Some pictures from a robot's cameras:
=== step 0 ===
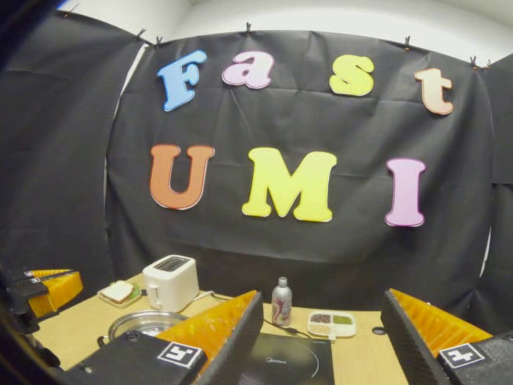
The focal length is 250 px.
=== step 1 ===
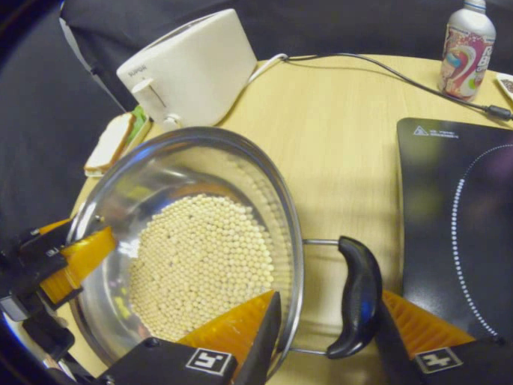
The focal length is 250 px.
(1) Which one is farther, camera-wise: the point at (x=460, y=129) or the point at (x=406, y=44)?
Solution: The point at (x=406, y=44).
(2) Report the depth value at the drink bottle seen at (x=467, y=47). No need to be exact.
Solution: Around 0.15 metres.
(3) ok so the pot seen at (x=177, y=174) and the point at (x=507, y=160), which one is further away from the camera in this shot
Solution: The pot seen at (x=177, y=174).
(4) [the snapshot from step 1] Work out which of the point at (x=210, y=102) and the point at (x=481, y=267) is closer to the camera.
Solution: The point at (x=481, y=267).
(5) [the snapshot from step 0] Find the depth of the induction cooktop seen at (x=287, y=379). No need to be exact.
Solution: Around 0.37 metres.
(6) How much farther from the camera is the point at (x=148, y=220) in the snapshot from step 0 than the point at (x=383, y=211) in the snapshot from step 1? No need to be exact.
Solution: 0.86 metres.
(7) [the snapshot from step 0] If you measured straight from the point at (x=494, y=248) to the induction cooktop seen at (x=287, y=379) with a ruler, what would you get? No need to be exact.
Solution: Around 0.99 metres.
